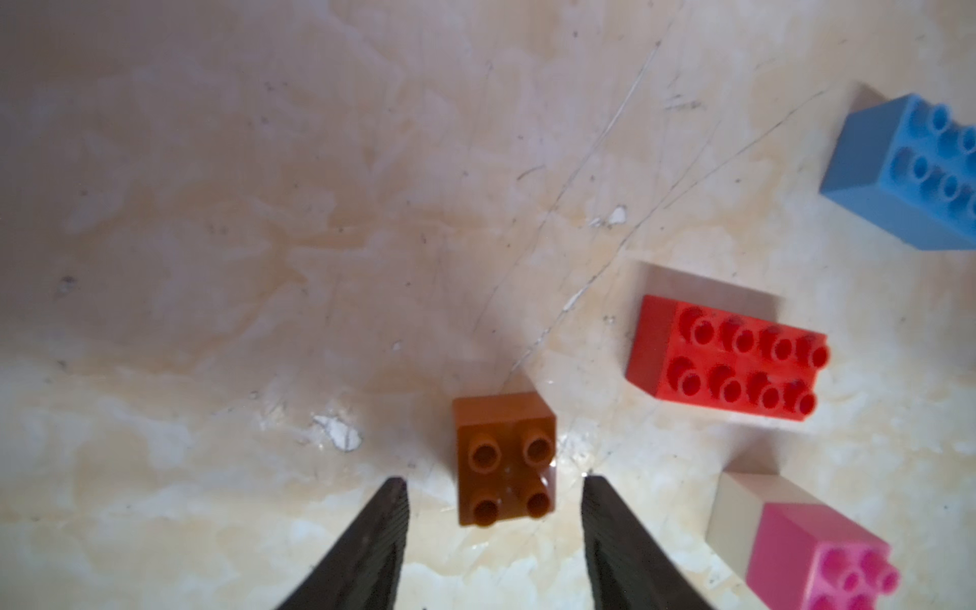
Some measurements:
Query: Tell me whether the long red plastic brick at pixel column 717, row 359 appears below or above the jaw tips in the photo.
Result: Above.
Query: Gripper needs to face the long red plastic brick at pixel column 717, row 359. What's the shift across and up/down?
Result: Right by 7.6 cm, up by 1.9 cm.
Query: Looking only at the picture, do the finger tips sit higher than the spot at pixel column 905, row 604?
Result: Yes.
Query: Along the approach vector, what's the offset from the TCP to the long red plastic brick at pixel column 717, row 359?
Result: ~3.3 cm.
